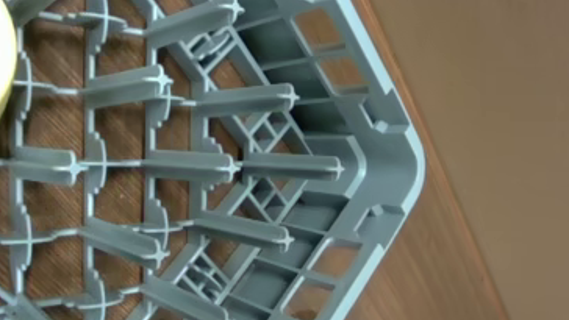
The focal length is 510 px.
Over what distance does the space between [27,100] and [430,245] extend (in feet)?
1.340

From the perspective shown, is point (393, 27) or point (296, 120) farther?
point (393, 27)

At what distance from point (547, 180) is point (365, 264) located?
0.264m

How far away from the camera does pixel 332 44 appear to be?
1.006 feet

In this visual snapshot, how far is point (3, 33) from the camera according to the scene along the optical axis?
0.148 meters

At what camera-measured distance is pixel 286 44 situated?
1.040ft

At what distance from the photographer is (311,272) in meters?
0.312

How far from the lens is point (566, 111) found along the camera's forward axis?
1.373ft

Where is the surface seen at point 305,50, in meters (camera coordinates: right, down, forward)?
(0.012, -0.066, 0.313)

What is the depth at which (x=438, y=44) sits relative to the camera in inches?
17.60

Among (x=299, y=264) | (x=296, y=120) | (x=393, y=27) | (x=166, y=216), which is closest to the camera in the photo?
(x=166, y=216)

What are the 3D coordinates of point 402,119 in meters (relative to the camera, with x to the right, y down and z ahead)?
(0.071, -0.024, 0.319)

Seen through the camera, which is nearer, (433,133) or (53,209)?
(53,209)

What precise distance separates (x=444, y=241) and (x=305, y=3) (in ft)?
1.136

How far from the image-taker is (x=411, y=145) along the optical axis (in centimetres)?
32.4

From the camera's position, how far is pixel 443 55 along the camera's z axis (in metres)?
0.452

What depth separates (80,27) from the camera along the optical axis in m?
0.273

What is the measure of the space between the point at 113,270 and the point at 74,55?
12.4 centimetres

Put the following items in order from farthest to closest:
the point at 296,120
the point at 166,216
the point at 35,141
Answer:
the point at 296,120 > the point at 166,216 > the point at 35,141

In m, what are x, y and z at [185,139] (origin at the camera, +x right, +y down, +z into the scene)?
(-0.063, -0.013, 0.320)

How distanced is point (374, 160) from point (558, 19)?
16.7cm

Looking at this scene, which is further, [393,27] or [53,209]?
[393,27]

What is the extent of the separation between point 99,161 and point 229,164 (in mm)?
70
